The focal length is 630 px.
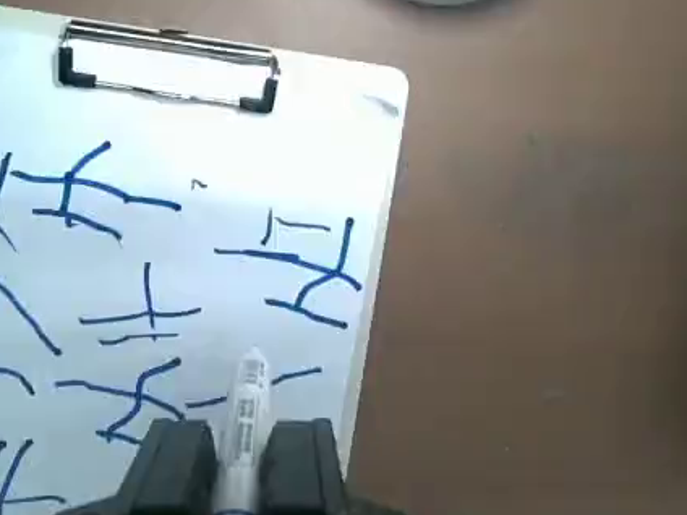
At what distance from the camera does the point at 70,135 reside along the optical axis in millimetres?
267

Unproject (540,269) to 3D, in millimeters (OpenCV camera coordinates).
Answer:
(102, 6, 338)

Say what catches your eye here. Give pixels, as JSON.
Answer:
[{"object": "blue pen", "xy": [242, 418]}]

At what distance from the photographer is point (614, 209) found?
13.46 inches

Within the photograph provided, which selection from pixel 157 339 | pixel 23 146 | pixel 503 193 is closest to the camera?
pixel 23 146

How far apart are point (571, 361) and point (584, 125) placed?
126 millimetres

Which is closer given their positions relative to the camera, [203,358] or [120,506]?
[120,506]

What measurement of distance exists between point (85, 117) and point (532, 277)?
0.771 feet

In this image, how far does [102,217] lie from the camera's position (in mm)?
278

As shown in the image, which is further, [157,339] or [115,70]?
[157,339]

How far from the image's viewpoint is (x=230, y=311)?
301 millimetres

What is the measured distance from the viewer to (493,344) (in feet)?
1.115

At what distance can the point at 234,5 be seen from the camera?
10.92 inches

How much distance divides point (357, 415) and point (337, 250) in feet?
0.293

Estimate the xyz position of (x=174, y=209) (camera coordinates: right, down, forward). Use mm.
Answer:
(-79, -22, 285)

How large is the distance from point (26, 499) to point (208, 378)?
0.108 meters

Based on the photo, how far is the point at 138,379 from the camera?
29.6cm

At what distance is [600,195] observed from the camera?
13.32 inches
